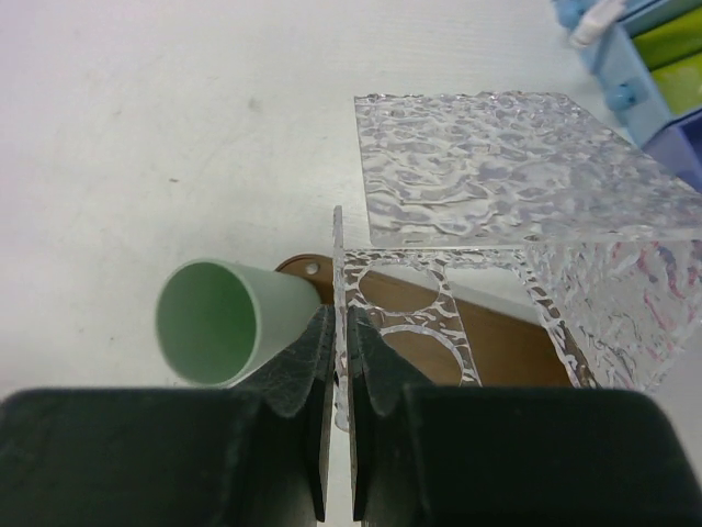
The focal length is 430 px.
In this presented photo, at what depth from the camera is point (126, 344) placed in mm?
516

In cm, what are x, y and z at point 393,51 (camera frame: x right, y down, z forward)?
(4.2, -19.8, 40.4)

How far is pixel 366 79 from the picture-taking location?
1.356 feet

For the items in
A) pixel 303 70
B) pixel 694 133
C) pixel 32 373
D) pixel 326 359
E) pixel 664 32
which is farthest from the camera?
pixel 32 373

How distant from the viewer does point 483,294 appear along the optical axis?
1.229 feet

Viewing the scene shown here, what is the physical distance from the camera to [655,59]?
31.3 centimetres

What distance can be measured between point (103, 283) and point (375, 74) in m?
0.41

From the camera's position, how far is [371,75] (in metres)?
0.41

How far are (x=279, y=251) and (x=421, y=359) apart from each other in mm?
183

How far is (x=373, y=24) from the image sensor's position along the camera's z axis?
0.41 metres

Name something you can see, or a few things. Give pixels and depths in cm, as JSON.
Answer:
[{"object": "mint-green cup", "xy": [221, 321], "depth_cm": 35.3}]

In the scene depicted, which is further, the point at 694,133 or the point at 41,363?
the point at 41,363

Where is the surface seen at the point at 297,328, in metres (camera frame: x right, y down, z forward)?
(-0.039, 0.051, 0.332)

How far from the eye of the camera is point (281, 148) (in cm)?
44.5

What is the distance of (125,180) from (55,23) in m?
0.25

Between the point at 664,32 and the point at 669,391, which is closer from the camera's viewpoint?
the point at 664,32

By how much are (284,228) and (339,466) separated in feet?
0.79

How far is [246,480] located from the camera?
3.8cm
